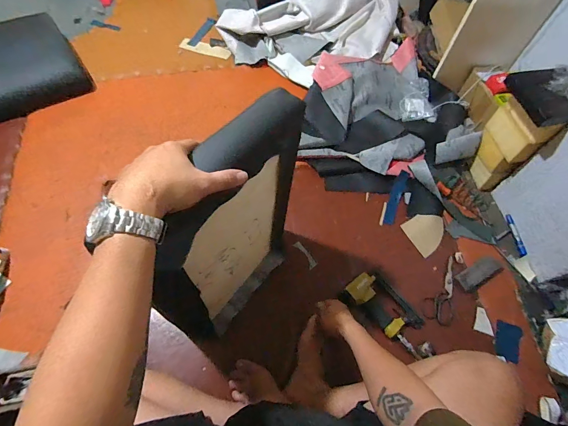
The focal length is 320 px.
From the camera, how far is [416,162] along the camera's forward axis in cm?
99.6

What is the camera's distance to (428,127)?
3.652 ft

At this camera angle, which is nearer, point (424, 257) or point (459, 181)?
point (424, 257)

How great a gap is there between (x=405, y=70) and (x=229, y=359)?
1.16 m

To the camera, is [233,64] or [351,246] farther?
[233,64]

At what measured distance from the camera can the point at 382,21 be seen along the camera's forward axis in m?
1.24

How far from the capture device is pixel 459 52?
1073 mm

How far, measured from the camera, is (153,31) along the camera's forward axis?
1.32 meters

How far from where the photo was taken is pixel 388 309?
2.769 feet

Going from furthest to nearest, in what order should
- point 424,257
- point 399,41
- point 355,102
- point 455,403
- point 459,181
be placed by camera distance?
1. point 399,41
2. point 355,102
3. point 459,181
4. point 424,257
5. point 455,403

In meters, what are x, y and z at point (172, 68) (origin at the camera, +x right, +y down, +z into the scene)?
(-0.412, -0.542, 1.238)

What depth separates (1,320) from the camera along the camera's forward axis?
823 millimetres

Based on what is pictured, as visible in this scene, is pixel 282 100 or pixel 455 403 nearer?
pixel 282 100

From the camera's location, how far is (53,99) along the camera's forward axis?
113.1cm

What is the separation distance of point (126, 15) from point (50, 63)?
40.7 cm

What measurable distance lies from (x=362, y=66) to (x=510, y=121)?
0.55 m

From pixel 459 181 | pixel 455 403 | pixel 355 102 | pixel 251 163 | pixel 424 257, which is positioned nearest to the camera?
pixel 251 163

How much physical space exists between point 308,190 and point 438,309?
1.664 ft

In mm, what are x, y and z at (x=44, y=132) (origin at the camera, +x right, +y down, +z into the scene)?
(-756, -257, 1078)

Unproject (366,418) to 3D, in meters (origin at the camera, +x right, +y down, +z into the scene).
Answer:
(0.142, 0.348, 0.534)

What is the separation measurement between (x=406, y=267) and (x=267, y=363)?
47.0 centimetres

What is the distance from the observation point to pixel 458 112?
1.10 m

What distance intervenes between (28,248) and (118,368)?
811mm
